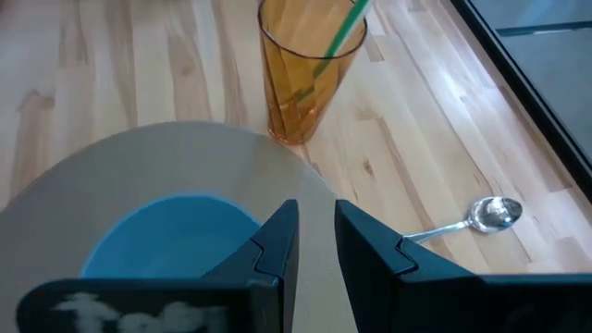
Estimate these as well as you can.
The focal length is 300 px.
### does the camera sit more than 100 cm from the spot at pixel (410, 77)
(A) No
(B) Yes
A

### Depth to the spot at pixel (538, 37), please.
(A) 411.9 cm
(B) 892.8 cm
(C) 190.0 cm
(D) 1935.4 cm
C

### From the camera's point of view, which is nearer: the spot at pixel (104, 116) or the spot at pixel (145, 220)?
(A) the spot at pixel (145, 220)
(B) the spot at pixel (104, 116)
A

